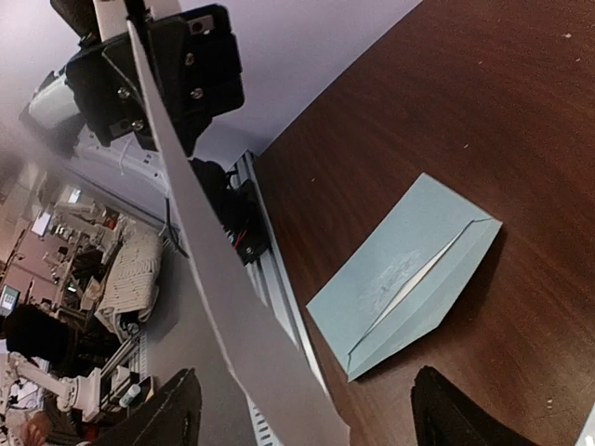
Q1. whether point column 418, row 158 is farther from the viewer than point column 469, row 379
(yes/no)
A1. yes

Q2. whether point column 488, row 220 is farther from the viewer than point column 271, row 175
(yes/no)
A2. no

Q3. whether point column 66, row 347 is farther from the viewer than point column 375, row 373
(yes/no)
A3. yes

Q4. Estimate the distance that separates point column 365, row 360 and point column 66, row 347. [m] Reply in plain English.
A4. Straight line: 2.721m.

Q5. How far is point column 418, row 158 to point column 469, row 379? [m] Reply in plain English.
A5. 0.261m

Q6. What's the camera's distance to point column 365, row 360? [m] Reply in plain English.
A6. About 0.299m.

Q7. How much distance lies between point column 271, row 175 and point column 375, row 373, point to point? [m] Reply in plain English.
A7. Best guess: 0.415m.

